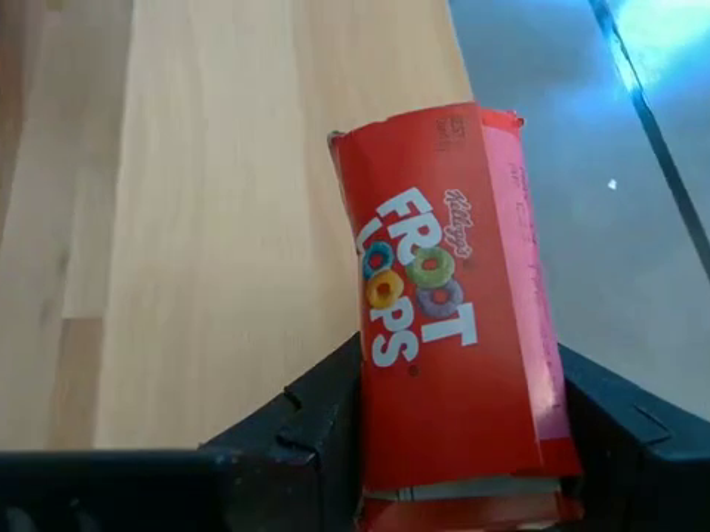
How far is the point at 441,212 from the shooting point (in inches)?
3.01

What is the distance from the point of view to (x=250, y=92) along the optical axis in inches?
10.77

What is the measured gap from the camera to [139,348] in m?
0.210

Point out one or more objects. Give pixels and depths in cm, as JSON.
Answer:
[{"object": "red box", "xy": [450, 371], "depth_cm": 6.8}]

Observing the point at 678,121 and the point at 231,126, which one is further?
the point at 678,121

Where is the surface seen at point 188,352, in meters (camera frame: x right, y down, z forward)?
(-0.070, 0.037, 0.211)

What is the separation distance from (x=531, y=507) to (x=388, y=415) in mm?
24

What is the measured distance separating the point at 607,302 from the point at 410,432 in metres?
1.578

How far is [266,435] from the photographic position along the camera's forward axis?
63 mm

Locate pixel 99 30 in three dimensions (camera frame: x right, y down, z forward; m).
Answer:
(-0.233, -0.218, 0.466)

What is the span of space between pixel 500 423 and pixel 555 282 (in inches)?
59.07

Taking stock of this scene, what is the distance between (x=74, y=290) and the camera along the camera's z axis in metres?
0.364

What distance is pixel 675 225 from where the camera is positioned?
1596 millimetres

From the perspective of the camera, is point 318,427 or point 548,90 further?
point 548,90

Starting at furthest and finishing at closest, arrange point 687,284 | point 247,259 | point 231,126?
point 687,284, point 231,126, point 247,259

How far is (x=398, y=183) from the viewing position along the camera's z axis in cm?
8.0

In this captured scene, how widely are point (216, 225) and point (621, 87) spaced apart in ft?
6.973

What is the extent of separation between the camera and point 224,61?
0.918 ft
